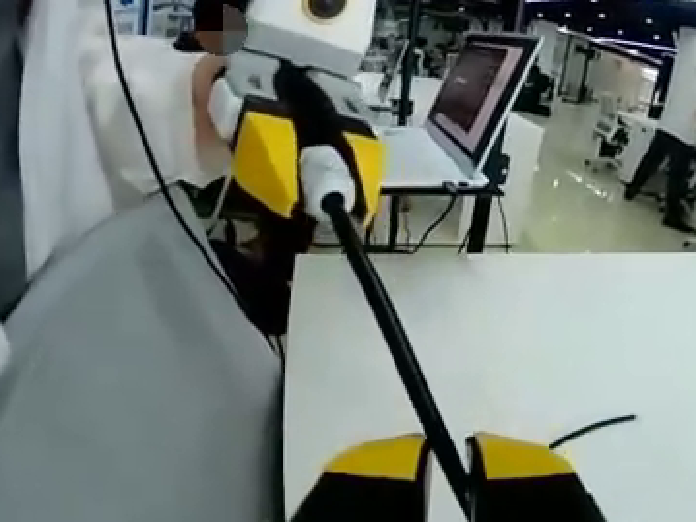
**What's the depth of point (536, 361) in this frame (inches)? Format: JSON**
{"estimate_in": 18.2}

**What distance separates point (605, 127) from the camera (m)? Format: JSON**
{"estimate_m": 3.649}

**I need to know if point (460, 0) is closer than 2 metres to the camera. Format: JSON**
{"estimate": false}

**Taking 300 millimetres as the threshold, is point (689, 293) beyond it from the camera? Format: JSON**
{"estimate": true}

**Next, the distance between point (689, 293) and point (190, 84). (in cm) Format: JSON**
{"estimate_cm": 84.3}

